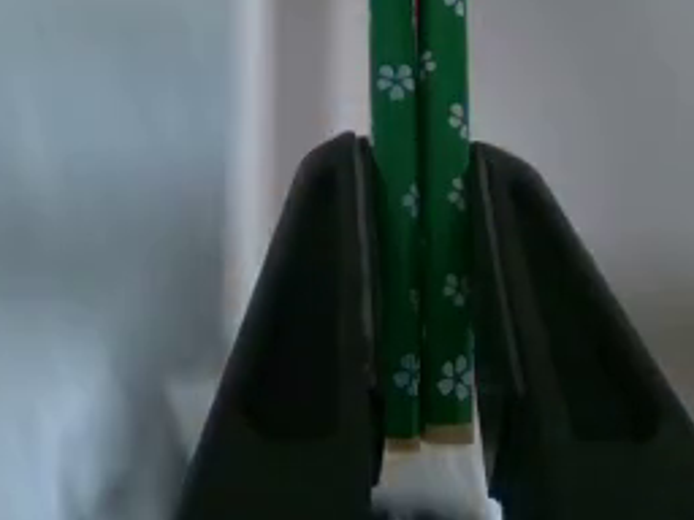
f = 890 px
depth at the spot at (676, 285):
619 mm.
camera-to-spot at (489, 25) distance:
641 mm.
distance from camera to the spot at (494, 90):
643 mm.
